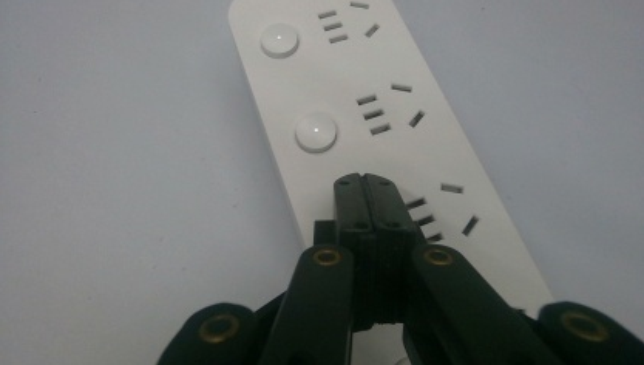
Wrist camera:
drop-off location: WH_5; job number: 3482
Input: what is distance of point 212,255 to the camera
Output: 5.4 inches
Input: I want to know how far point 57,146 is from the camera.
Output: 5.9 inches
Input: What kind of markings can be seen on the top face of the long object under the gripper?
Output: It has groups of short, narrow slots set at different angles.
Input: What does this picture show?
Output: A dark robot gripper is held over a white power strip with round buttons, lying on a plain pale surface.
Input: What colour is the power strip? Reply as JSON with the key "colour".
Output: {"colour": "white"}
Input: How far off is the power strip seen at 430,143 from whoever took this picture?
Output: 4.6 inches
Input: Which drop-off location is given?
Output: The drop-off location is WH_5.
